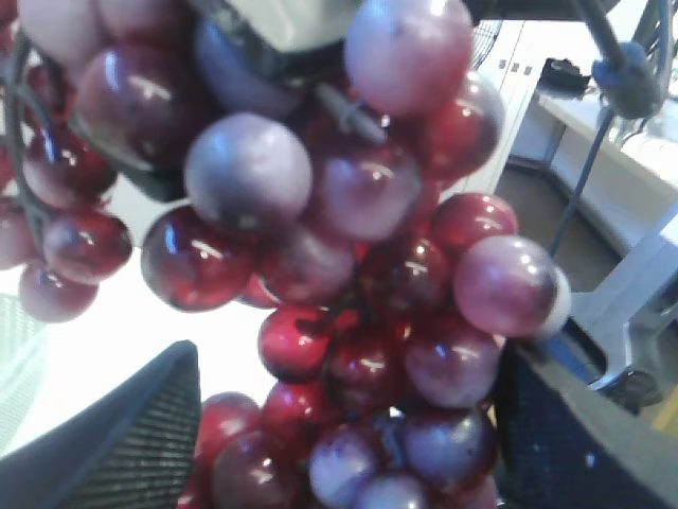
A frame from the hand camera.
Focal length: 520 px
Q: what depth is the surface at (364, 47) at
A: About 9 cm.
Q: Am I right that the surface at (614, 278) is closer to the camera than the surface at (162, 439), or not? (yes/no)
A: No.
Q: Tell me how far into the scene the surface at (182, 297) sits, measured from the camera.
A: About 10 cm.
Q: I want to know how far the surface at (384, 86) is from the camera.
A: About 9 cm.
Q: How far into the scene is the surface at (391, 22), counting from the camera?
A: About 9 cm.
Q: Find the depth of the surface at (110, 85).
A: About 9 cm.
